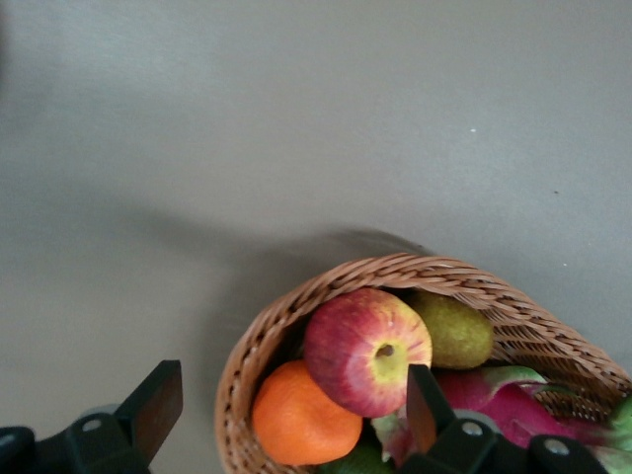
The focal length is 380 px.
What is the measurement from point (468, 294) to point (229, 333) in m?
0.184

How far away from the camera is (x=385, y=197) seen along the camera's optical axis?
28.6cm

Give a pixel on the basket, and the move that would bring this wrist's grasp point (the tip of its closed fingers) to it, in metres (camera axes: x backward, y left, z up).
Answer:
[474,287], offset (-0.079, -0.109, 0.033)

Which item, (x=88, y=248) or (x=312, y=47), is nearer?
(x=312, y=47)

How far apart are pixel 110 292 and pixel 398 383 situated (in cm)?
22.7

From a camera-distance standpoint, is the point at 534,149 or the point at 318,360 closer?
the point at 318,360

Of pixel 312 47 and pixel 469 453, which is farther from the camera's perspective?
pixel 312 47

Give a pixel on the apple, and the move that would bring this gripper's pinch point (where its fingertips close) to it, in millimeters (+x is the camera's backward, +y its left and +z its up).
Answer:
(368,351), offset (-37, -37, 4)

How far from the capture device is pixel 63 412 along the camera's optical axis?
319 millimetres

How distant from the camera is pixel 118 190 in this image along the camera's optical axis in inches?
10.90

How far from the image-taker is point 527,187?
28.8 cm

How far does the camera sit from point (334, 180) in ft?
0.923

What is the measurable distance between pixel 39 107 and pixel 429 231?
0.291 metres

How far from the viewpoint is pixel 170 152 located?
0.272 meters

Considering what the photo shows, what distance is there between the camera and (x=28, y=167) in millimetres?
270

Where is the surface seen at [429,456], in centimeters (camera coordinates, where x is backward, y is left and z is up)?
(-8.8, -2.5, -5.0)

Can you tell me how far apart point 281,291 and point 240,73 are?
16.2cm

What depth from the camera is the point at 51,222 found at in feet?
0.920

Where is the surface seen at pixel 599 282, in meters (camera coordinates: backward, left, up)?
(-0.310, -0.230, -0.034)
